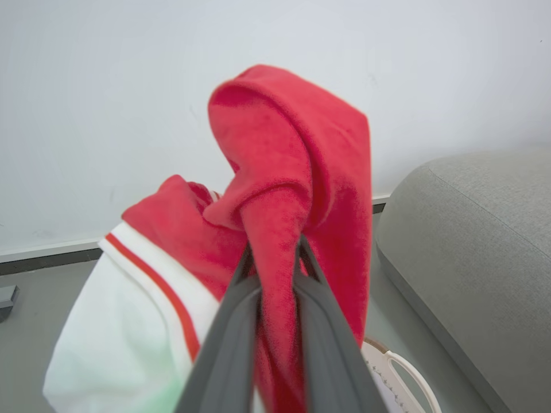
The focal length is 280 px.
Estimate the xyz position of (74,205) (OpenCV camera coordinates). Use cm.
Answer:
(-45.7, -0.4, 62.2)

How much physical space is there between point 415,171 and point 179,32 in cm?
54.1

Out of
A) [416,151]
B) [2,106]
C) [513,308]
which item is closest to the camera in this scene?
[513,308]

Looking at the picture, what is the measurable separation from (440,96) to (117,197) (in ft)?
2.871

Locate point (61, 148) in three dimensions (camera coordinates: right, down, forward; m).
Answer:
(-0.431, -0.118, 0.549)

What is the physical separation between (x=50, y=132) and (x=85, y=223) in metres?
0.225

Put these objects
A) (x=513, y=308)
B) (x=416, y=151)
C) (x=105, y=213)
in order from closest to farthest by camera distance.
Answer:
(x=513, y=308) < (x=105, y=213) < (x=416, y=151)

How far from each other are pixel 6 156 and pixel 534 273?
36.61 inches

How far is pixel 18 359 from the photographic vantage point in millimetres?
504

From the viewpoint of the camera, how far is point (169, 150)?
625mm

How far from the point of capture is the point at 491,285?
17.01 inches

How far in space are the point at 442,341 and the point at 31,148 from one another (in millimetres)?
910

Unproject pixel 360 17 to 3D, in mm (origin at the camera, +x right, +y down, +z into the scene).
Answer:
(176, -394, 588)

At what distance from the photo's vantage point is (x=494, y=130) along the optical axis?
0.915m

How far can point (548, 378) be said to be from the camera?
35.9 centimetres

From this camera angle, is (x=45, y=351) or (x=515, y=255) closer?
(x=515, y=255)

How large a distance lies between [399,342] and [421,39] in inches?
27.25

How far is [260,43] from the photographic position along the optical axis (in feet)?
1.839

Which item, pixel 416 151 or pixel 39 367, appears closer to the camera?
pixel 39 367

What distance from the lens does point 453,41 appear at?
2.243 ft

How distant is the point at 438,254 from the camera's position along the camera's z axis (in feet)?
1.710

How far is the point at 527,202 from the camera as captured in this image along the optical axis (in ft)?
1.466

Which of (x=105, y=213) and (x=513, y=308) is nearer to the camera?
(x=513, y=308)
